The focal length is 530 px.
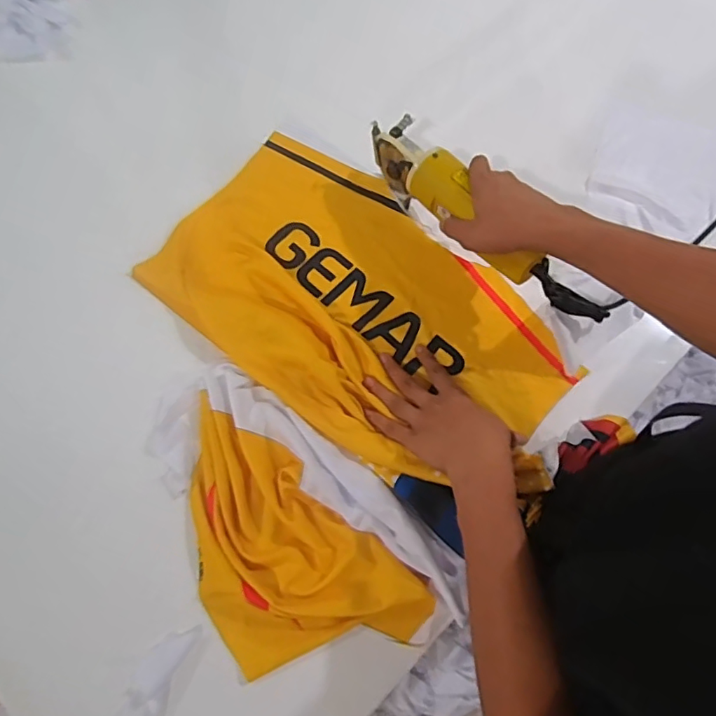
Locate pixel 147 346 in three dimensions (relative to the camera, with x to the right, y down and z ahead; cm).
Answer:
(-28.3, -1.6, 71.8)

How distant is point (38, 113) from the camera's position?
73.2cm

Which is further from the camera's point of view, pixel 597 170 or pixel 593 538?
pixel 597 170

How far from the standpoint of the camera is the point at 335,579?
494 mm

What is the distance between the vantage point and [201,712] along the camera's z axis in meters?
0.465

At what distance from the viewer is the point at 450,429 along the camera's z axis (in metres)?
0.472

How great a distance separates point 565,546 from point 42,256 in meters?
0.688

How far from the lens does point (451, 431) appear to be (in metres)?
0.469

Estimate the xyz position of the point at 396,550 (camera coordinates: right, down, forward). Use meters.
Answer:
(0.036, 0.179, 0.497)

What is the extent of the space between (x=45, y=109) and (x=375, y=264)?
520mm

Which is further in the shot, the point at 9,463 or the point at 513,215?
the point at 9,463

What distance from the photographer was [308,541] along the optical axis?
51.0 centimetres

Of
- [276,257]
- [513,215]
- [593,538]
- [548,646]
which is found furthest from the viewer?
[276,257]

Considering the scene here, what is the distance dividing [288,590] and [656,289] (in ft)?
1.358

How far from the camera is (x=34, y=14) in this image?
74.7 centimetres

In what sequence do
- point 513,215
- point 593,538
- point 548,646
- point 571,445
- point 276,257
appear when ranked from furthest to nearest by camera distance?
1. point 276,257
2. point 571,445
3. point 513,215
4. point 593,538
5. point 548,646

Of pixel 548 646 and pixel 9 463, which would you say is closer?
pixel 548 646

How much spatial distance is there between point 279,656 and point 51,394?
1.357 feet

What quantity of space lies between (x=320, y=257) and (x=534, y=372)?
27.8 centimetres

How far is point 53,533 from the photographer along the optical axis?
0.557 m

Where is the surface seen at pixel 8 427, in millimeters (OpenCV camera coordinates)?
(-401, 80, 612)

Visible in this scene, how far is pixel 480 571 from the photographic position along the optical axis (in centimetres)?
41.1

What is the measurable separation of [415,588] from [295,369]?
24.2cm
